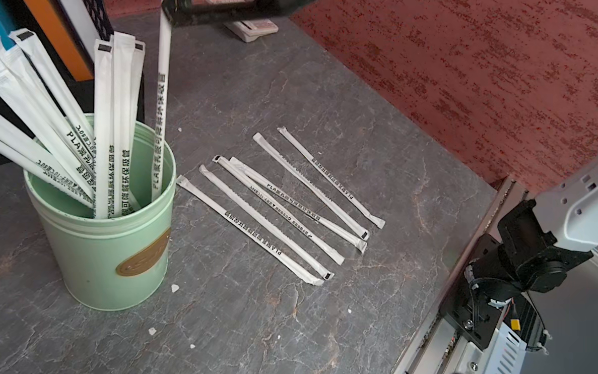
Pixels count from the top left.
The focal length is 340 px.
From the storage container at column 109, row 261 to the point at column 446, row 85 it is 0.733 metres.
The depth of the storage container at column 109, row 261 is 0.263 metres.
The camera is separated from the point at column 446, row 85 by 0.765 metres.
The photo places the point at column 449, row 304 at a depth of 0.489 metres.
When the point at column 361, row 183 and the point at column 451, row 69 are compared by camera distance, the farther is the point at column 451, row 69.
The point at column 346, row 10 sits 0.833 metres from the camera.
